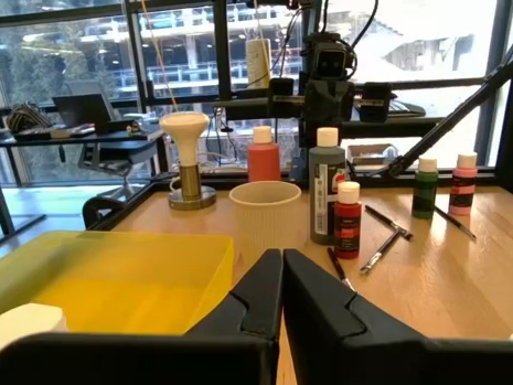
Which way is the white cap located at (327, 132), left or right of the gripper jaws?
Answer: Right
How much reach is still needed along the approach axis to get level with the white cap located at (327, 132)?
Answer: 38.1 centimeters
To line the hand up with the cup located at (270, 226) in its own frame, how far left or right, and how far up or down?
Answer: 1.6 centimeters right, 10.4 centimeters down
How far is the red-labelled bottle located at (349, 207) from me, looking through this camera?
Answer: 44.8 centimeters
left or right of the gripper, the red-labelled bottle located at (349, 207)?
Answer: Right
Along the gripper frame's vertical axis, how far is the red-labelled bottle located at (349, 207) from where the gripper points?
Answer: 10.4 centimeters down
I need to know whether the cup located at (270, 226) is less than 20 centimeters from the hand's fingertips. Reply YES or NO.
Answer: NO
